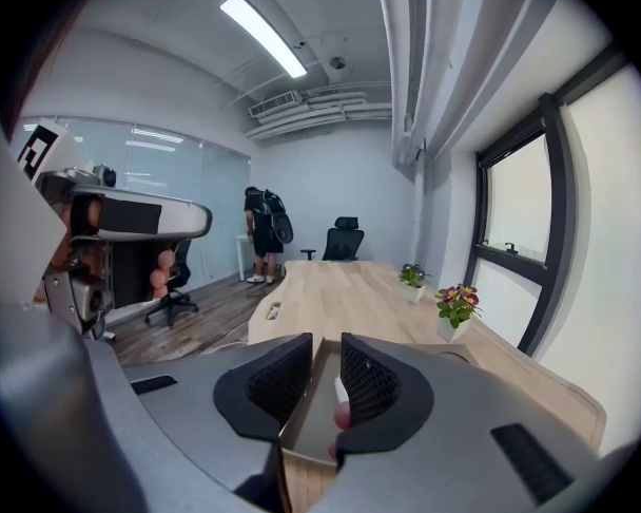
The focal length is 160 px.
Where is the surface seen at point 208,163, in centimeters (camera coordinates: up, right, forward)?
(153.5, -186.5, 211.0)

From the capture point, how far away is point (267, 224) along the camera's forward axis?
230.3 centimetres

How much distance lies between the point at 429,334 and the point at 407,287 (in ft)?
0.698

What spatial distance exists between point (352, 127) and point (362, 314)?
296.6 cm

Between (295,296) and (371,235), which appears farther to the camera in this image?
(371,235)

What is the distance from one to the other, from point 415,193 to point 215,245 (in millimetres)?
3185

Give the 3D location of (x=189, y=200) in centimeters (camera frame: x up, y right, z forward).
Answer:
(85.8, -201.0, 197.8)

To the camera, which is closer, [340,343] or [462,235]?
[340,343]

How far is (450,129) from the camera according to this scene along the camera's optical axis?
931 mm

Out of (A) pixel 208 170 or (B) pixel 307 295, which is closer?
(B) pixel 307 295

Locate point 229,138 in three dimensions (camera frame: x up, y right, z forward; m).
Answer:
(2.119, -1.665, 2.280)

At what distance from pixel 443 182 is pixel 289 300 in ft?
6.007

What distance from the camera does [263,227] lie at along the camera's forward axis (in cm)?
231.6

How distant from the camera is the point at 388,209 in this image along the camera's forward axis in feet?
7.626

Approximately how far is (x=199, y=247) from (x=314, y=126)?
9.505ft

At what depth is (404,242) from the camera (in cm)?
233.1

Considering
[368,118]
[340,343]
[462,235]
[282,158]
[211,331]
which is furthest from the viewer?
[282,158]

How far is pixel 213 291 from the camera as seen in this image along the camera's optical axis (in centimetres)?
211.7

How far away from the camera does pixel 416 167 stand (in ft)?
5.643

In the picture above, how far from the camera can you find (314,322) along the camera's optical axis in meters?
0.447

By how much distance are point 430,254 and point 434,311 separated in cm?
150.6

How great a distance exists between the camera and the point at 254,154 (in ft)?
9.407

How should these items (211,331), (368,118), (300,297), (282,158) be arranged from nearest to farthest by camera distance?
(300,297) < (211,331) < (368,118) < (282,158)
